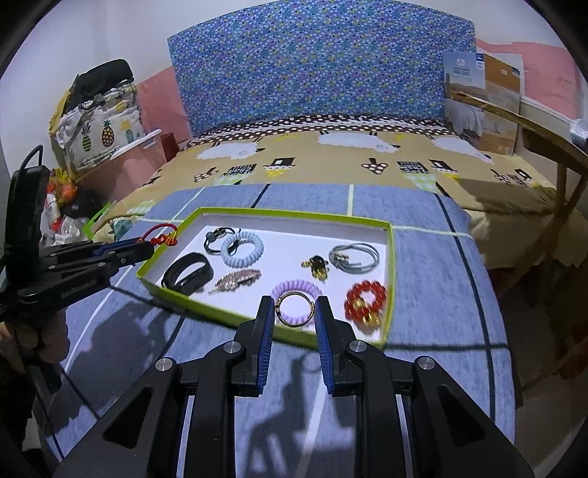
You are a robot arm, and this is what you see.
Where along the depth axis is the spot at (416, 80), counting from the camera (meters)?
0.902 meters
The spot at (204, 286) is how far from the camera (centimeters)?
24.5 centimeters
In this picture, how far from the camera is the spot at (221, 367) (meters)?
0.065 meters
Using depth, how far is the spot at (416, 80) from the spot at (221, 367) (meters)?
1.506 meters
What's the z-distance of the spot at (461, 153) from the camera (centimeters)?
69.3 centimeters
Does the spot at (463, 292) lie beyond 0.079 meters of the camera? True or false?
true
